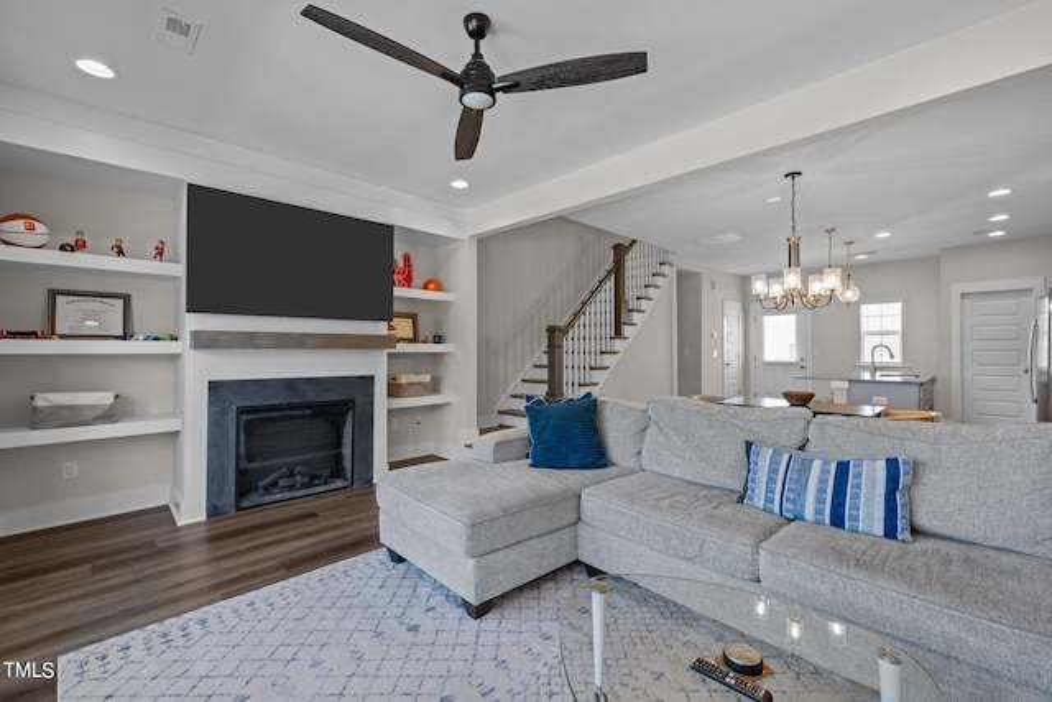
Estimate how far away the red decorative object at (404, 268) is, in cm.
495.7
